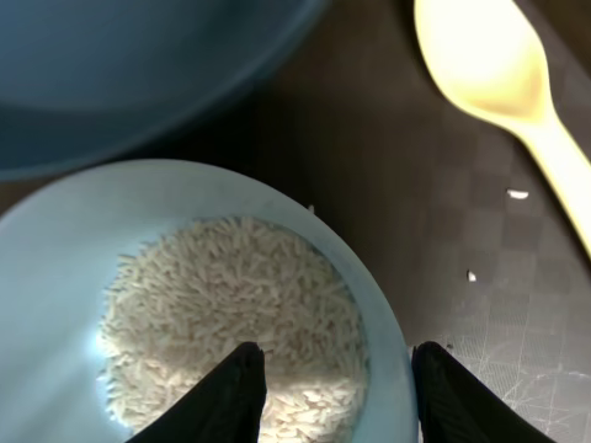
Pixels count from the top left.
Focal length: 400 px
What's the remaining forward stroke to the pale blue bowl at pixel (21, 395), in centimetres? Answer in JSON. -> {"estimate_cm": 1.0}
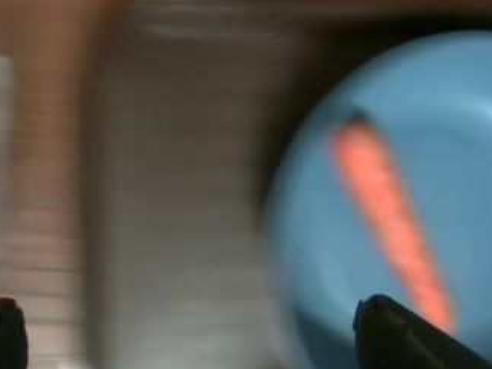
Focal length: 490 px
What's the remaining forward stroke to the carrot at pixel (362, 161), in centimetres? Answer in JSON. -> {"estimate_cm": 15.2}
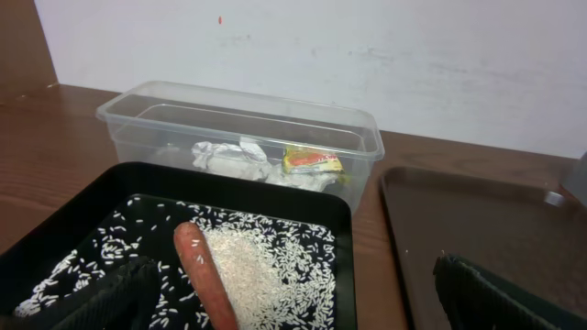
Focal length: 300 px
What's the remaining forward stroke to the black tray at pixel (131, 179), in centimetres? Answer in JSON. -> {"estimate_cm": 23.5}
